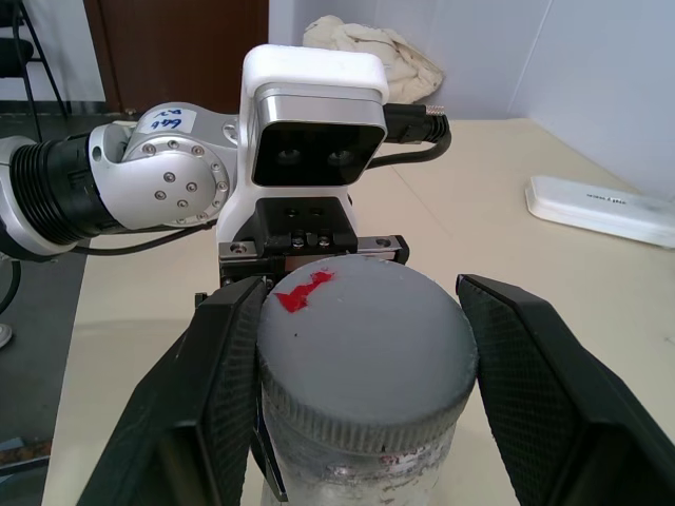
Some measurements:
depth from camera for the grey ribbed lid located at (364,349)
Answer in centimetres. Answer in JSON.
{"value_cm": 8.6}
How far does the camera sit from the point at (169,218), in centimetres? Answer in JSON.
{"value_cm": 23.4}
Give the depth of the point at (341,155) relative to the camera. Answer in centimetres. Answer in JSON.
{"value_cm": 14.9}
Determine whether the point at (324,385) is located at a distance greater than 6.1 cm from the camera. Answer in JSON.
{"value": true}
